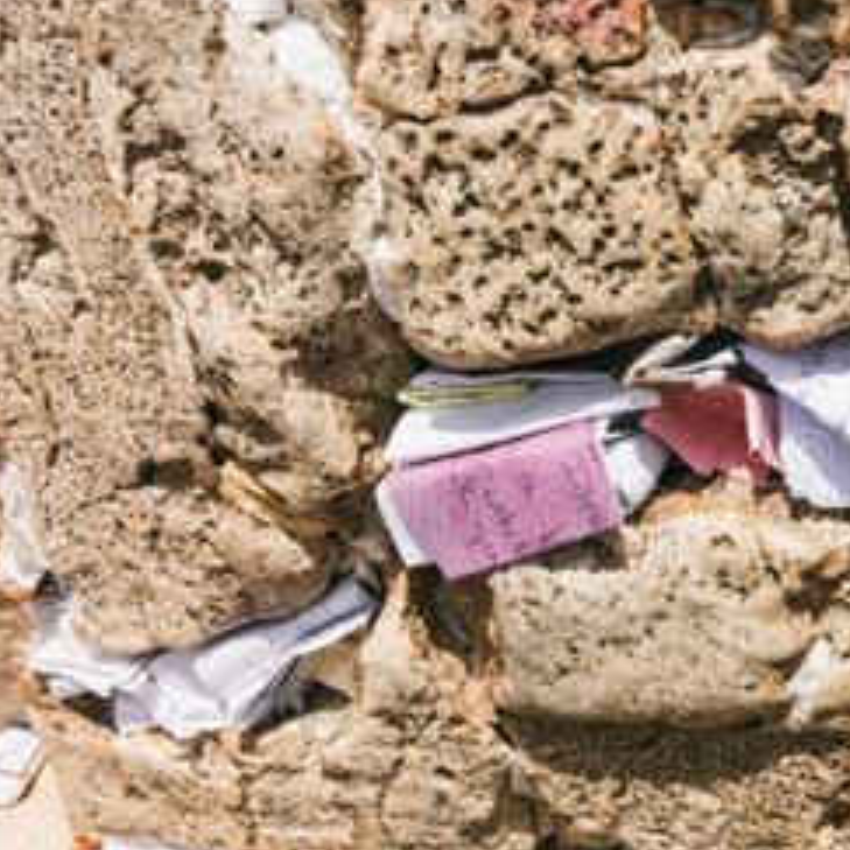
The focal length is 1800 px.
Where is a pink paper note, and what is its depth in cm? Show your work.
Pixel: (508, 498)
Edge pixels: (404, 522), (606, 477)
Apparent size = √((606 − 404)² + (522 − 477)²) = 207 px
Real size ≈ 6.5 cm
Depth = focal length × real size / apparent size = 1800 × 6.5 / 207 = 56.5 cm
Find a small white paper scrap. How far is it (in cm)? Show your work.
Pixel: (512, 418)
Edge pixels: (386, 445), (655, 393)
Apparent size = √((655 − 386)² + (445 − 393)²) = 274 px
Real size ≈ 8.6 cm
Depth = focal length × real size / apparent size = 1800 × 8.6 / 274 = 56.5 cm
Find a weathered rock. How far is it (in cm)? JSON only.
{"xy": [760, 704], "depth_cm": 57.2}
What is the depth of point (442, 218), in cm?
52.3
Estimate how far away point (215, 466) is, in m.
0.612
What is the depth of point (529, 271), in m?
0.525
